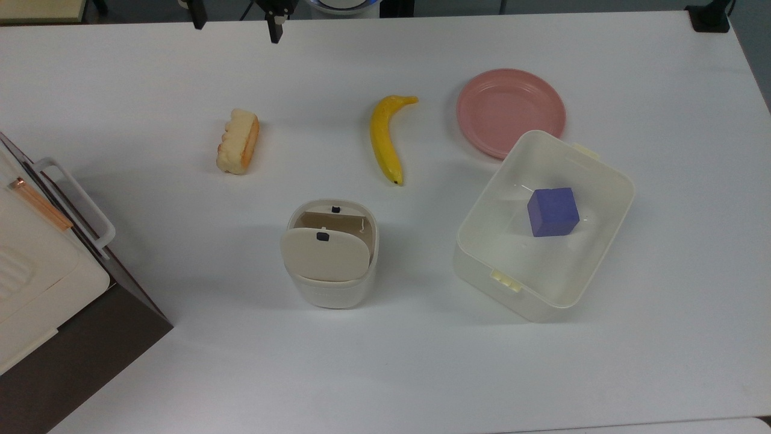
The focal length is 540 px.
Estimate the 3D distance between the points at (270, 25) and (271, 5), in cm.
2.5
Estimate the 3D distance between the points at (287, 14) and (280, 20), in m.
0.02
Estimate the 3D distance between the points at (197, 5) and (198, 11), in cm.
0.6
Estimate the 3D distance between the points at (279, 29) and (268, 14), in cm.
2.5
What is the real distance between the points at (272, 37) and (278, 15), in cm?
3.0
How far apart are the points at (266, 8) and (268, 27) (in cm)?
2.5
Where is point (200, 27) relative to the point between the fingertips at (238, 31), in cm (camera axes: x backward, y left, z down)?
0.2, 4.4, -0.3
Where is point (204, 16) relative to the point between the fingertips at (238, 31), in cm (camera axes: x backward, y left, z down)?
-0.3, 4.1, -1.8
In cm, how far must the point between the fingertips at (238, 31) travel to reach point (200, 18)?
4.5
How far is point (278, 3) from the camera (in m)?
0.57
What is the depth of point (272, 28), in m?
0.59
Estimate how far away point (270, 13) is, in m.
0.57
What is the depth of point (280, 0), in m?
0.56
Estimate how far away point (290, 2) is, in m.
0.56
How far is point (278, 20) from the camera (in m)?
0.59
